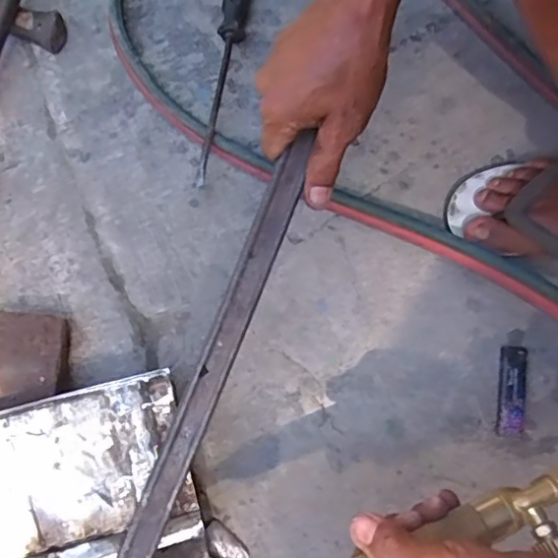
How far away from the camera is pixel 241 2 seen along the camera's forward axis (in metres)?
0.605

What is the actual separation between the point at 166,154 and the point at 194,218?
0.252ft

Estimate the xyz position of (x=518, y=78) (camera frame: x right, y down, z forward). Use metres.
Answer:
(0.248, -0.209, 0.608)

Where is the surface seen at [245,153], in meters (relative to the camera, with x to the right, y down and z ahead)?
(-0.033, -0.124, 0.565)

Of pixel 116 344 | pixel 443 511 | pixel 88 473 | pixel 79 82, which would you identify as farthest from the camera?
pixel 79 82

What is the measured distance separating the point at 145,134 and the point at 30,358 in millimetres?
250

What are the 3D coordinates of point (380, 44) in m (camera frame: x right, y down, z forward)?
(0.064, -0.147, 0.365)

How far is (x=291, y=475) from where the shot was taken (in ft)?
1.665

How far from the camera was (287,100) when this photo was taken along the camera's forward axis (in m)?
0.382

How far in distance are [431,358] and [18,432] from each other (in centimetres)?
35.9

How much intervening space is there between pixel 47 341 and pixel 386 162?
1.194ft

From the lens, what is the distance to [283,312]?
54.6 centimetres

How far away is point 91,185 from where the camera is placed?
1.854 ft

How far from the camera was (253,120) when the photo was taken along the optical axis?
1.959ft

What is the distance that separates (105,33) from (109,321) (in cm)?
31.9

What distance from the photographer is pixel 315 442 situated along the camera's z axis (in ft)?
1.691

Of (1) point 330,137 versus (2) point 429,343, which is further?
(2) point 429,343

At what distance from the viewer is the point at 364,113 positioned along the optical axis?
0.390 meters

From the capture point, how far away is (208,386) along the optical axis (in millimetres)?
417

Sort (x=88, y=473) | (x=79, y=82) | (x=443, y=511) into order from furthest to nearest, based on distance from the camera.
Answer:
1. (x=79, y=82)
2. (x=88, y=473)
3. (x=443, y=511)

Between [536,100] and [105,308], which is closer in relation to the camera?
[105,308]

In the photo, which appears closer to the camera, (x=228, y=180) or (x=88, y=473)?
(x=88, y=473)

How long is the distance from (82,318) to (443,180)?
0.378 m
